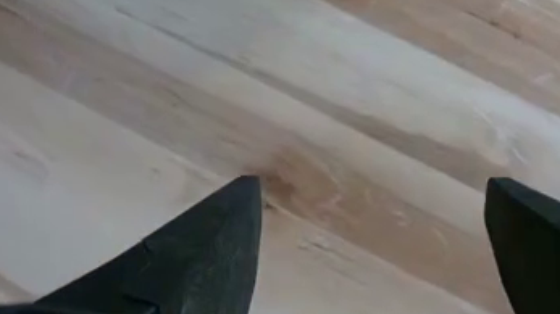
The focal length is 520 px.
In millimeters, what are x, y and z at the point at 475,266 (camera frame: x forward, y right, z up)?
(219, 83, -46)

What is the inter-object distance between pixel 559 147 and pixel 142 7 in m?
0.191

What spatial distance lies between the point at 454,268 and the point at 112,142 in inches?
6.17

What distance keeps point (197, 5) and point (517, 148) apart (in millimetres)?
152

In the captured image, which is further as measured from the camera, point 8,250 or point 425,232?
point 8,250

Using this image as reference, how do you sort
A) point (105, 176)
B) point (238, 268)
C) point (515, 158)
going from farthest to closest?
point (105, 176)
point (515, 158)
point (238, 268)

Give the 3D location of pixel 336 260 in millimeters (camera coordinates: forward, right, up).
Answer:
(226, 25, -43)

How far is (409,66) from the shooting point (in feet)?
0.718

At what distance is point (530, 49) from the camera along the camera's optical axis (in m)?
0.213

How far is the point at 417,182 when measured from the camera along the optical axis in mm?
221

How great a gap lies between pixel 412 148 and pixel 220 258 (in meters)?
0.156

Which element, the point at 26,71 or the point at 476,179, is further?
the point at 26,71

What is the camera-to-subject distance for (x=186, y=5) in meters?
0.229

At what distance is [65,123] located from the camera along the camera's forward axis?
0.237 meters

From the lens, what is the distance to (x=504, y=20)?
21.3 cm

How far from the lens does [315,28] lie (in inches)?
8.78

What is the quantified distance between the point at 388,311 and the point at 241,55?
126 millimetres

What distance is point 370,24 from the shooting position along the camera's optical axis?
0.722 feet

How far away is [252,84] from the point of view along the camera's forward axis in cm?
22.7

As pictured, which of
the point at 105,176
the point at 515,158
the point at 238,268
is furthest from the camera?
the point at 105,176

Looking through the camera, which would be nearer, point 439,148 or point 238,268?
point 238,268

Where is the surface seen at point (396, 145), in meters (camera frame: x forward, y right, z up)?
(0.221, 0.050, 0.005)
